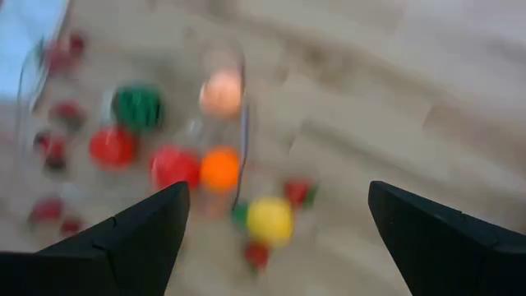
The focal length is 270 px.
2.5 cm: is the yellow fruit at pixel (x=269, y=219) wider than that?
Yes
Tell me the distance from the viewpoint to the yellow fruit at pixel (x=269, y=219). In centimetres, please. A rough figure will do. Number only.
30
